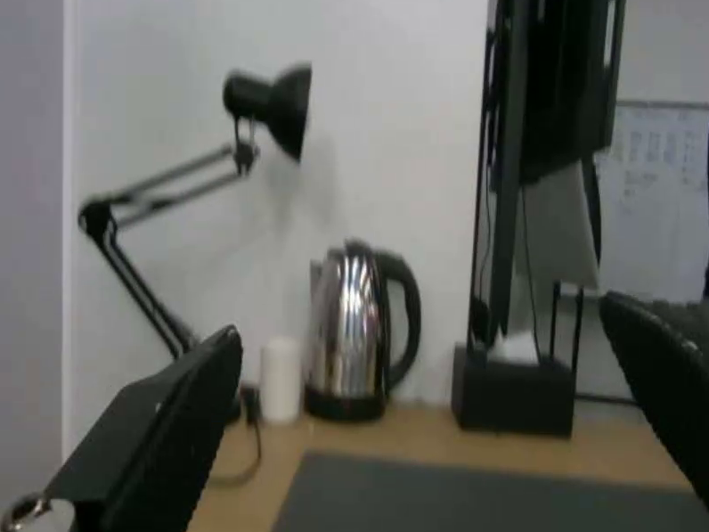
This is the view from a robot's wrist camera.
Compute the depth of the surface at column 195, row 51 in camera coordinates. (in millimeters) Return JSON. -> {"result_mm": 882}
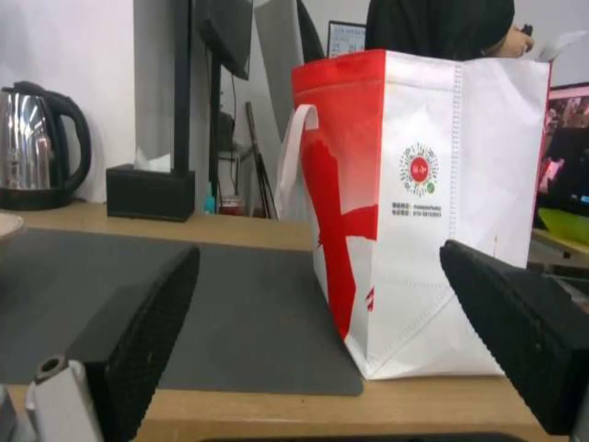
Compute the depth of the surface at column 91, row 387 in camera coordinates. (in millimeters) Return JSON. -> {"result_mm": 67}
